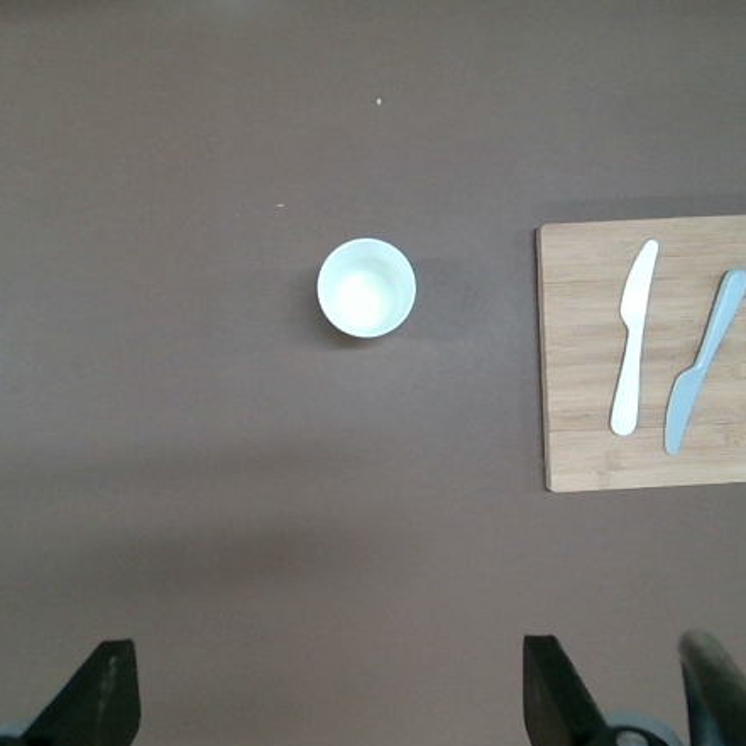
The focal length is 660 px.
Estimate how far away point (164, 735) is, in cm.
60.4
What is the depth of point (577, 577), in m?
0.601
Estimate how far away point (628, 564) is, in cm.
60.1
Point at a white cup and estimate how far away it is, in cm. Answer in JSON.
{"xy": [366, 288], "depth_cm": 56.9}
